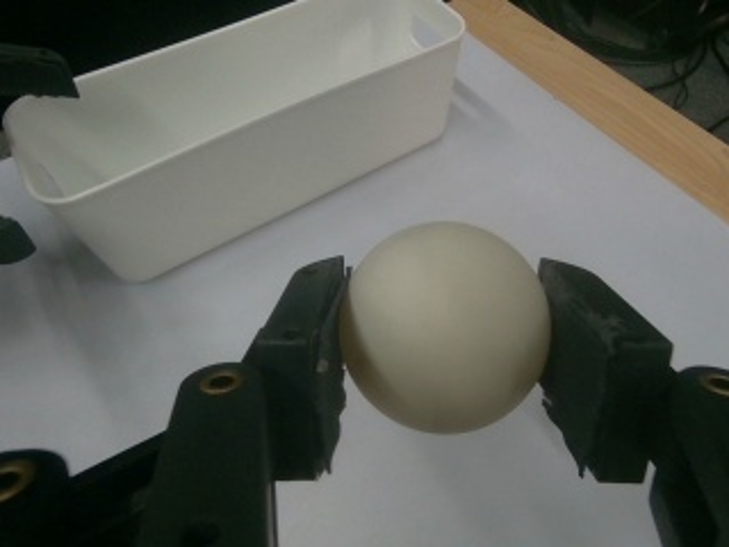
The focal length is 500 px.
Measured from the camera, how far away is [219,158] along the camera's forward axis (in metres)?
0.287

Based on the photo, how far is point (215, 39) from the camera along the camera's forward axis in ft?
1.084

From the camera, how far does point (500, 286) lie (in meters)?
0.073

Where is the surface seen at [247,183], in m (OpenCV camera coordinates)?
(-0.073, -0.056, 0.313)

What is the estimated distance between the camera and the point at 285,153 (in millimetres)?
312

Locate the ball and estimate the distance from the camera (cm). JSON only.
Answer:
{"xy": [445, 327], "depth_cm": 7.1}

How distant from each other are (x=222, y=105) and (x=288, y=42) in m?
0.067

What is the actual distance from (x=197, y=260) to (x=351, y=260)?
0.349ft

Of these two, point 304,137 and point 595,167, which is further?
point 595,167

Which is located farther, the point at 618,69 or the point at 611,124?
the point at 618,69

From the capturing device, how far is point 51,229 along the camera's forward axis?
1.214ft

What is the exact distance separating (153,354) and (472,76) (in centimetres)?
34.6

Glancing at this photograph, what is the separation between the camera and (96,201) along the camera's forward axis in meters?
0.261

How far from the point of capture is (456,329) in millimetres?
71

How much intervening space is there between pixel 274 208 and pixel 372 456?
0.576ft

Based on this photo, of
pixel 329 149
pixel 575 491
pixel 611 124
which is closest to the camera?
pixel 575 491

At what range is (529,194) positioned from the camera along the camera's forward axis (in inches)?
14.33

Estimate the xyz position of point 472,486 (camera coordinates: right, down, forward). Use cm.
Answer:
(5.8, 11.3, 25.9)
